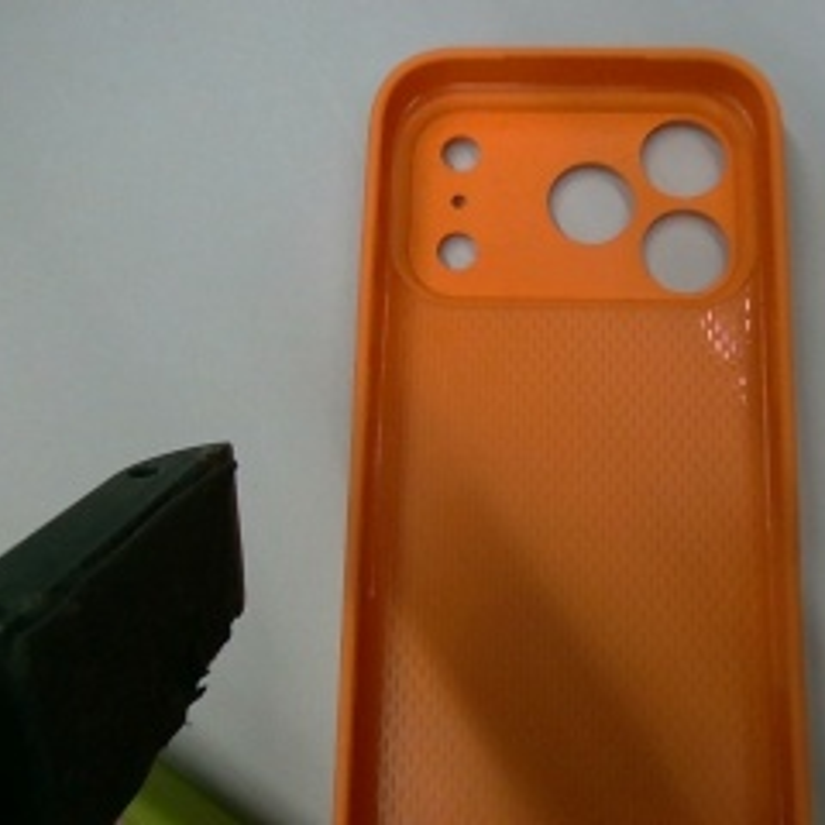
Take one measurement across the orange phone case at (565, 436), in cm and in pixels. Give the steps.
Physical size ≈ 8.2 cm
Endpoints: (355, 436), (792, 436)
Size in the image = 792 − 355 = 437 px
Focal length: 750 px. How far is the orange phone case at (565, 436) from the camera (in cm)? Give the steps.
Distance = focal length × physical size ÷ size in the image = 750 × 8.2 ÷ 437 = 14.1 cm
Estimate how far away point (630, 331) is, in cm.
14.5
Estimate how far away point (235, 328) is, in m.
0.15
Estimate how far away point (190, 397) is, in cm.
14.5
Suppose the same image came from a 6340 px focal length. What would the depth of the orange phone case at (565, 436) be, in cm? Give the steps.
Distance = focal length × physical size ÷ size in the image = 6340 × 8.2 ÷ 437 = 119.0 cm
